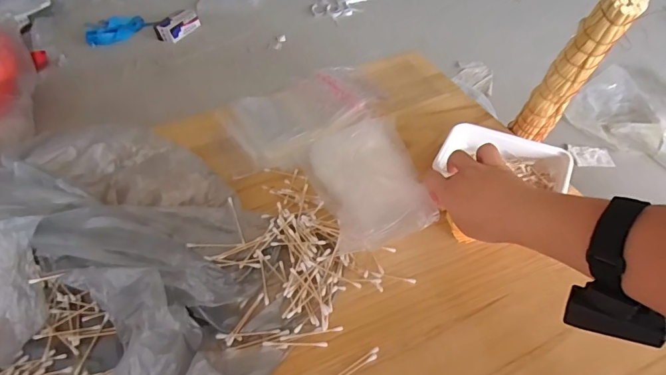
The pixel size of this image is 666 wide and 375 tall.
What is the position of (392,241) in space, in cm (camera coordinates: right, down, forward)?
(7.6, 6.9, 51.8)

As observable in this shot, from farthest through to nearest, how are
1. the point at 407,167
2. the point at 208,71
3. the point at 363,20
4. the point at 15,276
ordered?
the point at 363,20
the point at 208,71
the point at 407,167
the point at 15,276

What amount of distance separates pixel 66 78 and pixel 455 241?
5.639ft

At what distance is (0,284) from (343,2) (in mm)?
1835

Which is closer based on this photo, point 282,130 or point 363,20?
point 282,130

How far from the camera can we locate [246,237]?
1.716 feet

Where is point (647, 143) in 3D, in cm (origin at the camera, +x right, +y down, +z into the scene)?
(96.5, -13.4, 123.8)

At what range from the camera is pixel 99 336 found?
0.46 meters

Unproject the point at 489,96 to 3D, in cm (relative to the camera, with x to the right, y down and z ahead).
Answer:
(56.3, -32.9, 145.0)

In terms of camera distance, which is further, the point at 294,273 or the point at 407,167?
the point at 407,167

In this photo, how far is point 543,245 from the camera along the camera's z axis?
37.0cm

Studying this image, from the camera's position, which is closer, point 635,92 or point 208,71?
point 635,92

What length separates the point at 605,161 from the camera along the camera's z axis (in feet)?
3.99

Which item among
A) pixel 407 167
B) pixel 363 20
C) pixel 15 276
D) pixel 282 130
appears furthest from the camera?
pixel 363 20

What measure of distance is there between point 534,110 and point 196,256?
1.628 ft

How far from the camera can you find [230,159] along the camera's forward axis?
632 mm

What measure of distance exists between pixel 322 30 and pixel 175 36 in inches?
25.88

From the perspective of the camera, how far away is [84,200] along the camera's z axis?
0.47 metres

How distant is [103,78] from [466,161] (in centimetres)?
162.9

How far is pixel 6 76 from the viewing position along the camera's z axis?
138.3cm

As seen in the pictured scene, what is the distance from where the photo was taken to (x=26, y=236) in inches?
17.33

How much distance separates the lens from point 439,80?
28.88 inches

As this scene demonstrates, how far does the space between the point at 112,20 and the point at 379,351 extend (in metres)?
2.10
